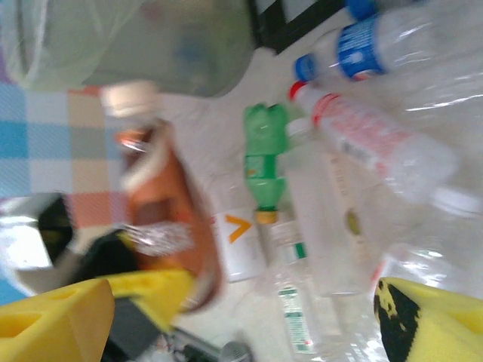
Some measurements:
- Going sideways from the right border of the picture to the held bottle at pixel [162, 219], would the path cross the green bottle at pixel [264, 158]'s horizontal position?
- Yes
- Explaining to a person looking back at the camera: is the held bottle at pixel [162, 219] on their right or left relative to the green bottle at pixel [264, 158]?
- Right
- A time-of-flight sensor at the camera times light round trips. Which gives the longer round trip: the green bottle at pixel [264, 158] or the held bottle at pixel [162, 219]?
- The green bottle
